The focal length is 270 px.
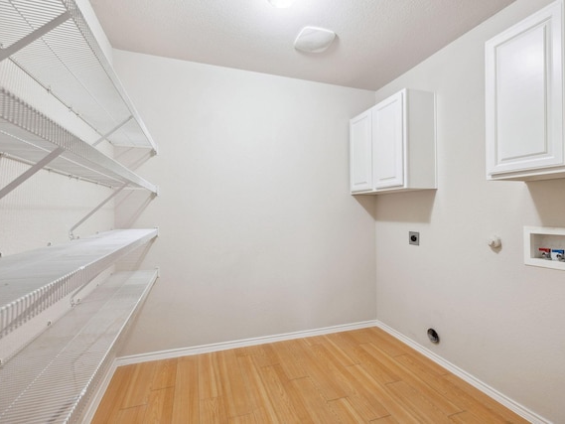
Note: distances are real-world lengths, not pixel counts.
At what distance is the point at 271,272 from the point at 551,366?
1.93 meters

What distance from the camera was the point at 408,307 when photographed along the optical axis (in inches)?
97.0

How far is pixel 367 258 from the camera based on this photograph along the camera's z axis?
9.39 ft

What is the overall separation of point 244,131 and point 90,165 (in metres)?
1.63

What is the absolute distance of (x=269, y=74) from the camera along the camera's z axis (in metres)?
2.56

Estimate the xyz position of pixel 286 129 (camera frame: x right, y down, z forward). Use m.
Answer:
(0.04, -0.78, 2.61)

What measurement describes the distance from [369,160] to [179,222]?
1765 mm

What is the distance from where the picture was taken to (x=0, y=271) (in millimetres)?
741

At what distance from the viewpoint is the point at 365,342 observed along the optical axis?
2506mm

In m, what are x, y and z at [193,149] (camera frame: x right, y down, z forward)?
(-0.77, -0.54, 2.37)

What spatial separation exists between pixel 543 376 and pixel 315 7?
2515 mm

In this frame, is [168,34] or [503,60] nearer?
[503,60]

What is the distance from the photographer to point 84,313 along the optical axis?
143 centimetres

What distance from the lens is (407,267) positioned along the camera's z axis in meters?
2.48

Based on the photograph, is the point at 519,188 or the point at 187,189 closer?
the point at 519,188

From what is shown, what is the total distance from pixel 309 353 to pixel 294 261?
790 mm

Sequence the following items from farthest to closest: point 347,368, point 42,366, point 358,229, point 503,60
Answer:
1. point 358,229
2. point 347,368
3. point 503,60
4. point 42,366

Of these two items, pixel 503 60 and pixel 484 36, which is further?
pixel 484 36

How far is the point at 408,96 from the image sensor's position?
2.10m

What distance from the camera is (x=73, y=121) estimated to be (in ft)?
4.97

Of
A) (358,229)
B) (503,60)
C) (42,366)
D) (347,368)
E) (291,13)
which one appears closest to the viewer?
(42,366)

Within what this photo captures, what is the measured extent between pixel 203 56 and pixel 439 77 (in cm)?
191

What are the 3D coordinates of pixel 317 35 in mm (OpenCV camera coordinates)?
(250, -1266, 1960)
